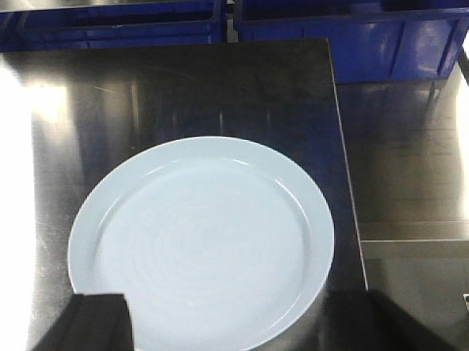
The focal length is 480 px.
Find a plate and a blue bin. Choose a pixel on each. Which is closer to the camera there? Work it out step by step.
Plate: pixel (210, 229), depth ≈ 36.0 cm
Blue bin: pixel (48, 36), depth ≈ 97.2 cm
Comparison: 36.0 < 97.2
Closer to the camera: plate
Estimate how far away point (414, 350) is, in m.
0.085
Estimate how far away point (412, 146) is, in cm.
96.5
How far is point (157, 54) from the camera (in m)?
0.514
